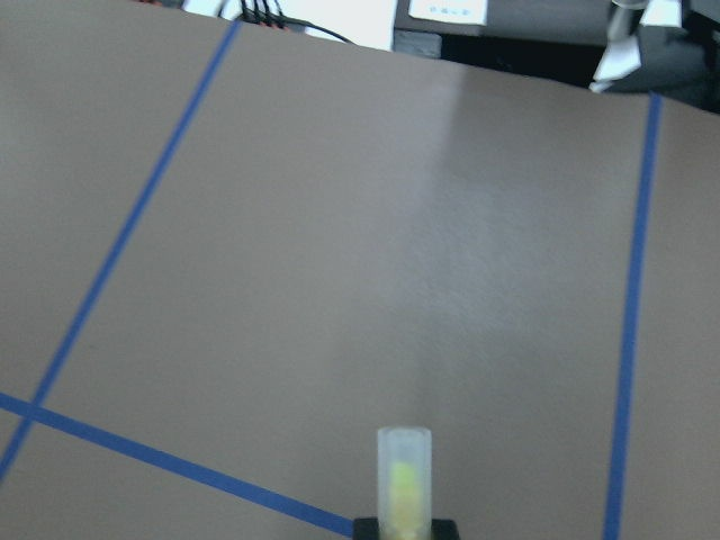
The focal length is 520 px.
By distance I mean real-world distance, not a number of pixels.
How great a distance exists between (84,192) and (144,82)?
130 mm

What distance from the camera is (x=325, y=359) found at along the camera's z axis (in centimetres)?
38.8

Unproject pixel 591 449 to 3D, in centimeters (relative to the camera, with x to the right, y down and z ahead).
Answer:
(15.7, 12.3, 35.2)

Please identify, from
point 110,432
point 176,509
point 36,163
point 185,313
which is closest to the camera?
point 176,509

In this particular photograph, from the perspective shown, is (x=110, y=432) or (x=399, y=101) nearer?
(x=110, y=432)

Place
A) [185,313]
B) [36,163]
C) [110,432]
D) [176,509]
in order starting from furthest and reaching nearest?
[36,163] → [185,313] → [110,432] → [176,509]

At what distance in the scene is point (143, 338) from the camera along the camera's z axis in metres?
0.402

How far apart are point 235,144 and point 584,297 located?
0.325 meters

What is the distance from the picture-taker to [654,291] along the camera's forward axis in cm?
39.4

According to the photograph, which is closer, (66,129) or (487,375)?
(487,375)

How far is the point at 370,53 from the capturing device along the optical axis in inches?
20.10

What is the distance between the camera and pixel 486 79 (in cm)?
48.9

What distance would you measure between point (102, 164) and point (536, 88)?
1.328ft

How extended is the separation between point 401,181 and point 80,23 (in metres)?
0.395

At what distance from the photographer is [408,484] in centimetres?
15.5

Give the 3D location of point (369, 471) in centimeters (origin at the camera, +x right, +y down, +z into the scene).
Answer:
(0.6, 13.9, 35.4)

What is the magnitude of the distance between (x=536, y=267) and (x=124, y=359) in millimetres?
326

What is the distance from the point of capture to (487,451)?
355mm

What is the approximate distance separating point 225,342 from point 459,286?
0.186 meters

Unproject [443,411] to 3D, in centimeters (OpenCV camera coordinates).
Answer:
(5.9, 10.1, 36.8)

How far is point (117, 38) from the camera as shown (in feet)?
1.761

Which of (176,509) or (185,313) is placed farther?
(185,313)

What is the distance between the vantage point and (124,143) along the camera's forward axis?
48.1 cm
